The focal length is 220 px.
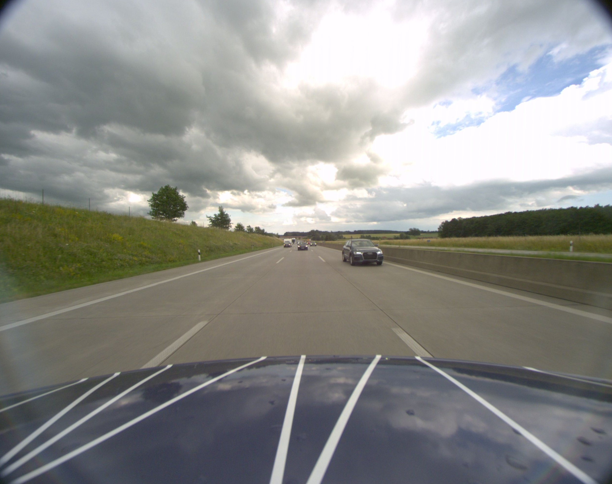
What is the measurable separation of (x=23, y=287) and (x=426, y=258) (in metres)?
18.2

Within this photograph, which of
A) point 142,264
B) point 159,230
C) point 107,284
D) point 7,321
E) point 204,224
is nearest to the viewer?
point 7,321

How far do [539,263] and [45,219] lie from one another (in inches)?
1074

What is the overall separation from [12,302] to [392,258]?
17.2 m

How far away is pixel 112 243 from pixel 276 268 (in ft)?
46.7

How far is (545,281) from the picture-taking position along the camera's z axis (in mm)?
5601

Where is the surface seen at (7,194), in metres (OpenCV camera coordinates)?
(-21.62, -3.46, 15.95)

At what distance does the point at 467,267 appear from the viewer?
8.30 metres

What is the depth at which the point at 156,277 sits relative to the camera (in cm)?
1128

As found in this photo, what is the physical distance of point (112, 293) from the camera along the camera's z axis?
7.85 meters

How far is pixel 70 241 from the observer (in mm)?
14628

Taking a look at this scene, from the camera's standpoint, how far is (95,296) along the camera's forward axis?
746 centimetres

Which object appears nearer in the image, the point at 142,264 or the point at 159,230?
the point at 142,264

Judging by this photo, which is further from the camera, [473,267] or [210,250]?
[210,250]

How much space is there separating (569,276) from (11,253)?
2175 cm

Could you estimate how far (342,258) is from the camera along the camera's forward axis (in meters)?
16.5

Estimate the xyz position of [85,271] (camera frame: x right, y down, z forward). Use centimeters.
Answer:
(-1254, 170, 1250)

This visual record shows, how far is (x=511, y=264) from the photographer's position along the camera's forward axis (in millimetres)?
6545

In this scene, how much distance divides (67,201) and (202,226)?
26547 millimetres

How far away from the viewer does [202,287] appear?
8.48 m

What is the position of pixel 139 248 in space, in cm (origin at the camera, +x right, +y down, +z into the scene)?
(-1473, 58, 1959)

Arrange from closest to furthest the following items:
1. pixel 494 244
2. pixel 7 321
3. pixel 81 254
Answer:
pixel 7 321, pixel 81 254, pixel 494 244

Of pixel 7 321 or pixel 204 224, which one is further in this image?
pixel 204 224
